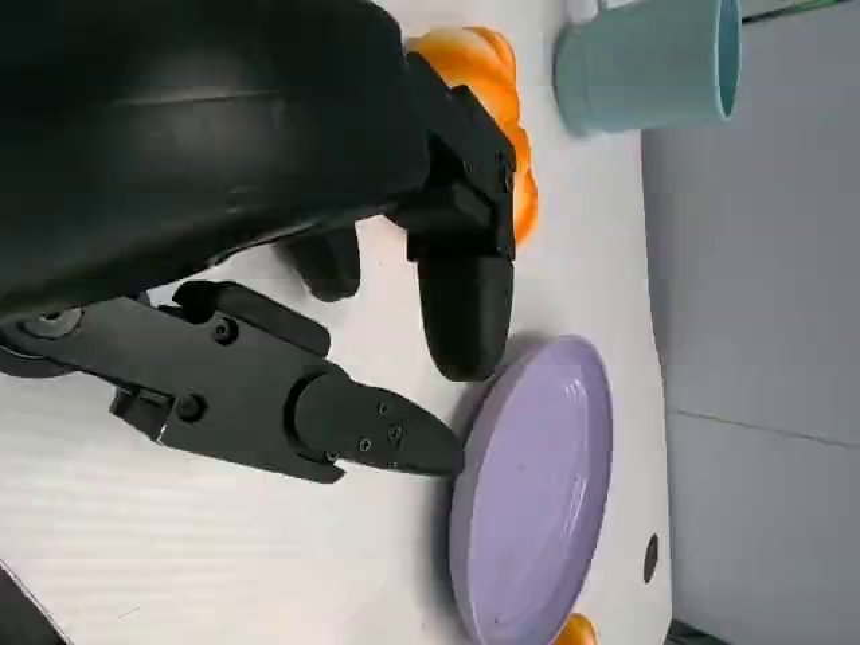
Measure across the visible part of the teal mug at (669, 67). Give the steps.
Real span ≈ 11.2 cm
Endpoints: (552, 67), (741, 67)
Apparent span = 741 - 552 = 189 px
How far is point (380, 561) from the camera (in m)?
0.23
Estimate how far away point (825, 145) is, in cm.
39.9
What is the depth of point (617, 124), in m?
0.31
